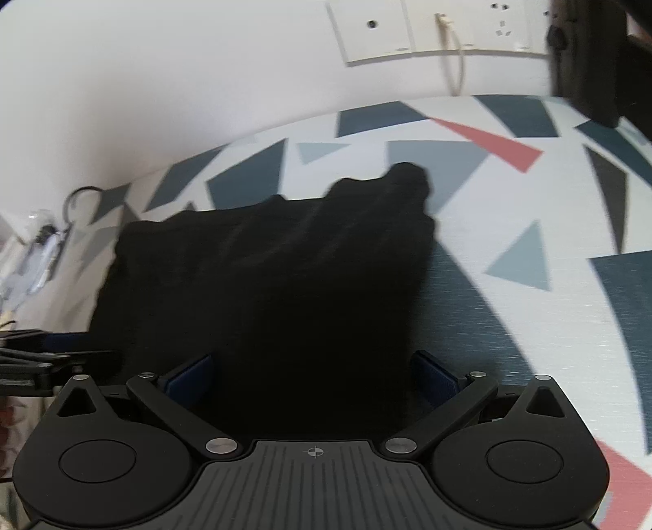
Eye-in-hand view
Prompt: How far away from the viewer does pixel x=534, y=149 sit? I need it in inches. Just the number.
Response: 9

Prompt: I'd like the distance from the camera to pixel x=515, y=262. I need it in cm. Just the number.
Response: 17

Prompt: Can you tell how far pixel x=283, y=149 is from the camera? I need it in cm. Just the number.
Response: 33

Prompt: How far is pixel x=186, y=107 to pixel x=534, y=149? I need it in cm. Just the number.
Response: 43

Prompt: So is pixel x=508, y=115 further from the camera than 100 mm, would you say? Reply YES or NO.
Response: YES

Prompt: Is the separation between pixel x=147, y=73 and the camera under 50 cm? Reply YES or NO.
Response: YES

